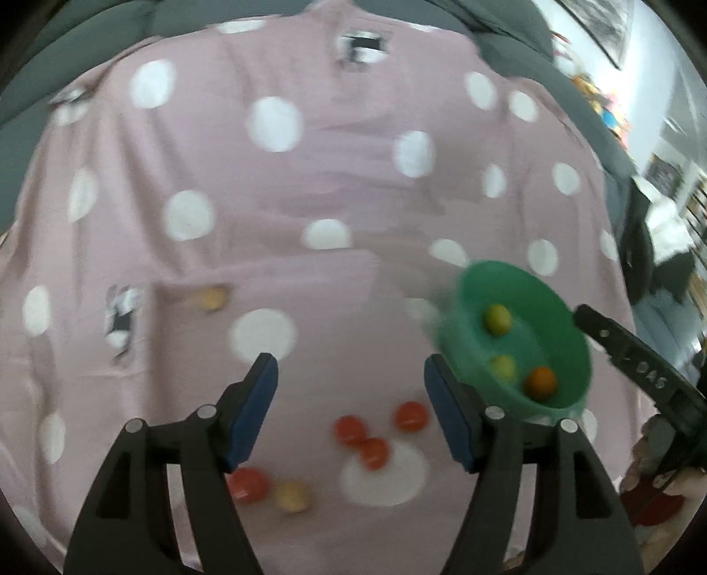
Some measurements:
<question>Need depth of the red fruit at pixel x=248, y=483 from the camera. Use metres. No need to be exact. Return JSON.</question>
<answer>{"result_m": 0.15}</answer>
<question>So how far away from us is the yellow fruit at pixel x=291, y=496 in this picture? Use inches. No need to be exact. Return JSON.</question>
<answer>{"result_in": 6}</answer>
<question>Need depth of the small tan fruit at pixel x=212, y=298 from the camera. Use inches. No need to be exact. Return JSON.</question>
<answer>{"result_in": 11}</answer>
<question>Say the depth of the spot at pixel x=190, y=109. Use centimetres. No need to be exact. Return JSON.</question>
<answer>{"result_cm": 23}</answer>
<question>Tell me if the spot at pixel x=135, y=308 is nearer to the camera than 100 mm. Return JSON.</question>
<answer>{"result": false}</answer>
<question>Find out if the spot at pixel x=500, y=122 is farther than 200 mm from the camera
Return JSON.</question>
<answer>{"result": true}</answer>
